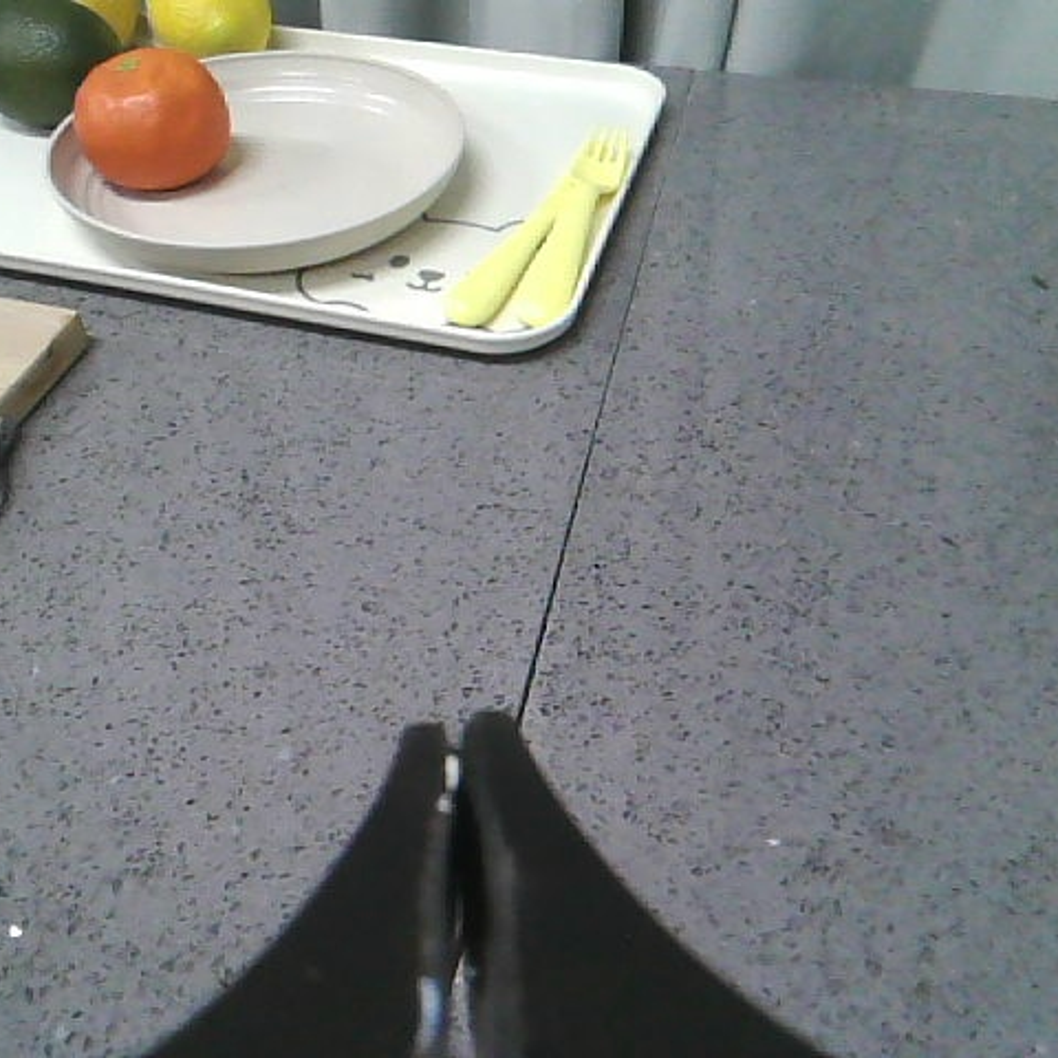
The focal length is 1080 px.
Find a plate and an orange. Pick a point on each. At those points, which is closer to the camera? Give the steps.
Plate: pixel (349, 144), depth ≈ 58.0 cm
Orange: pixel (153, 109), depth ≈ 50.0 cm
Compare the depths: 50.0 < 58.0
Closer to the camera: orange
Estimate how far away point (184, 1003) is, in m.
0.268
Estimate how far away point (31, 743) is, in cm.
32.2
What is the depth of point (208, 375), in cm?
44.4
